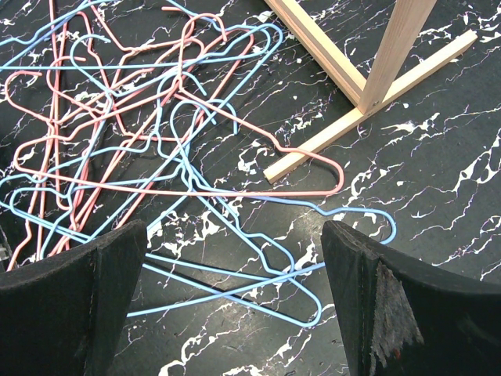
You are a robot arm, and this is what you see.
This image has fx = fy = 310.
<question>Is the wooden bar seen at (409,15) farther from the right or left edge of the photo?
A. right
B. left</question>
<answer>B. left</answer>
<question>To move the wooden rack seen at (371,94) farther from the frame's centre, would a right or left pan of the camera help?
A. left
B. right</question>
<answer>A. left</answer>
